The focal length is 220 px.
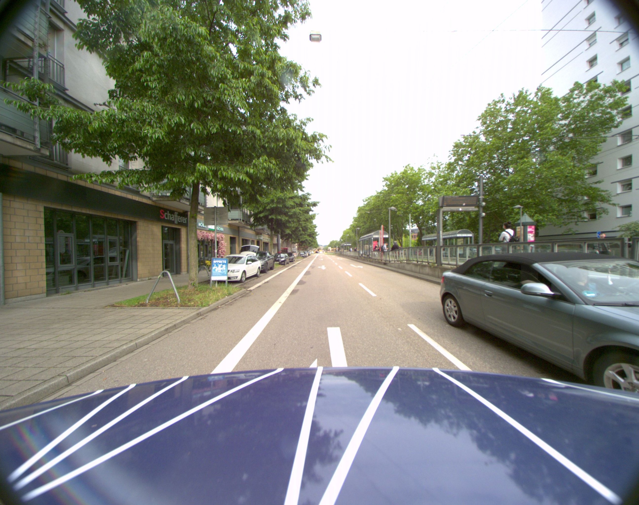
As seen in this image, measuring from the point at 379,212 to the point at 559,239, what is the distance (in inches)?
1281

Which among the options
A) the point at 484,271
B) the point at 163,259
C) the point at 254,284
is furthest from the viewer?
the point at 163,259

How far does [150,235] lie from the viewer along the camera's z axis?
38.5 ft

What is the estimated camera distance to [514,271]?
3.09 metres

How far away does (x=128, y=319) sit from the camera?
5562 millimetres

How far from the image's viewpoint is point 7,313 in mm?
5998

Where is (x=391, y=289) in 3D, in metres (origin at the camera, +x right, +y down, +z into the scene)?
(2.92, 1.43, 9.23)

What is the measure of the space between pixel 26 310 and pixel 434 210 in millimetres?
36792

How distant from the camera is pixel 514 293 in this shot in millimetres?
3360

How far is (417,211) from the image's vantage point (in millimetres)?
39748

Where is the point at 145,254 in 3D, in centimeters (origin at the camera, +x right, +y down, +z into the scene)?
(-895, -3, 1147)

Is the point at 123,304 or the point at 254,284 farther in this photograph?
the point at 254,284

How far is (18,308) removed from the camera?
650cm

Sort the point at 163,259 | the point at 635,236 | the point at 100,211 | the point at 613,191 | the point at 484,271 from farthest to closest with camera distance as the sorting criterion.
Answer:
the point at 613,191 → the point at 635,236 → the point at 163,259 → the point at 100,211 → the point at 484,271

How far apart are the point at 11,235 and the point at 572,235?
4740cm

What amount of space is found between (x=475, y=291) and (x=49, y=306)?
11.1 metres

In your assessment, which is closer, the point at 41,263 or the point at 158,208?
the point at 41,263

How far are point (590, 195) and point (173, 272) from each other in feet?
136

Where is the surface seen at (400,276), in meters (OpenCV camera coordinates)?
(4.67, 1.26, 13.09)

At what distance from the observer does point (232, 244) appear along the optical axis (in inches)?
937

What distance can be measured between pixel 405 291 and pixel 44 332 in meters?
9.91

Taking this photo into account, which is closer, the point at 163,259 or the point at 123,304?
the point at 123,304

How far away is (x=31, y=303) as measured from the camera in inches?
273
